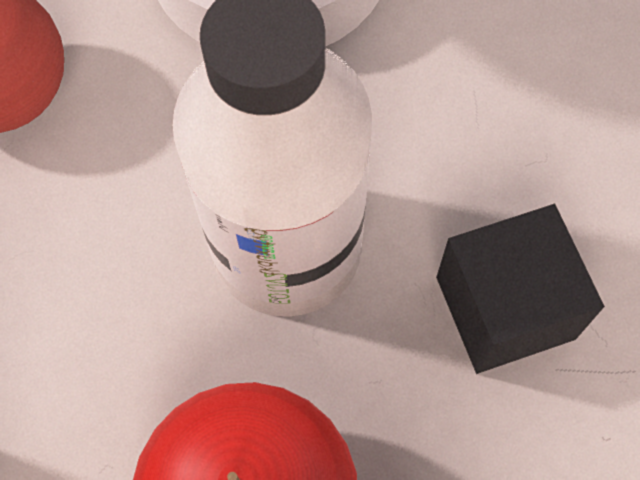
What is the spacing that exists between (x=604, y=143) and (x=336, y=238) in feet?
0.444

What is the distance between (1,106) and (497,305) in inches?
7.30

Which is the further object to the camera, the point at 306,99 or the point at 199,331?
the point at 199,331

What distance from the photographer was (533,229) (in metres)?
0.309

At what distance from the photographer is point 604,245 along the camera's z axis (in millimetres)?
347

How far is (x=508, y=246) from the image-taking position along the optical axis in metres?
0.306

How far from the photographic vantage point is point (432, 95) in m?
0.372

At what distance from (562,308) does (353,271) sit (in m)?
0.076

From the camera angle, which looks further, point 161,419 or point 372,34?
point 372,34

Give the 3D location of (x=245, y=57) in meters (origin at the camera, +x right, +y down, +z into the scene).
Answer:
(-0.018, -0.043, 0.221)

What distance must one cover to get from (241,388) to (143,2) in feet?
0.617

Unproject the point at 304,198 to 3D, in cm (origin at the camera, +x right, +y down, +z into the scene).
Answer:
(-0.4, -1.1, 25.0)

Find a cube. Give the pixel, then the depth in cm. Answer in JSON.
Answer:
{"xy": [517, 288], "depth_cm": 30.1}

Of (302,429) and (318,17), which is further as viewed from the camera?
(302,429)

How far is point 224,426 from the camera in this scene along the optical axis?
26.3 centimetres

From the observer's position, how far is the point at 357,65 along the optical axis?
14.87 inches

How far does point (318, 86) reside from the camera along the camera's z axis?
23.2cm

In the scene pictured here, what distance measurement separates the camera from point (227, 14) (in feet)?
0.739
